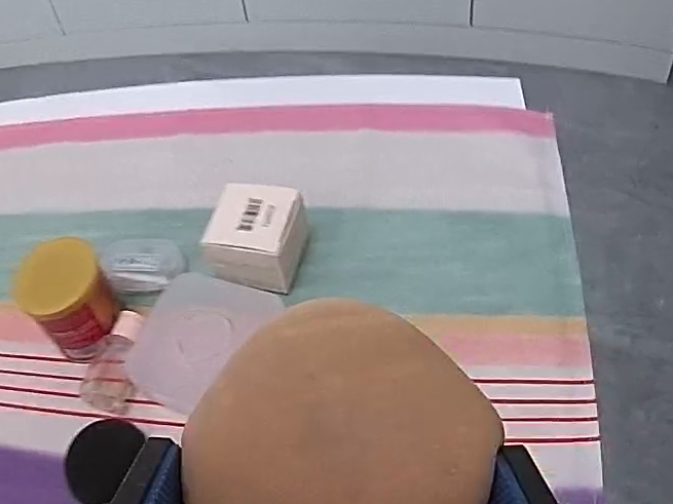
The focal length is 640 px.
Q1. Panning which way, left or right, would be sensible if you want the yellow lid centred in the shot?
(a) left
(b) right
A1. (a)

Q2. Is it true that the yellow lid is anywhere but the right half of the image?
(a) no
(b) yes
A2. (b)

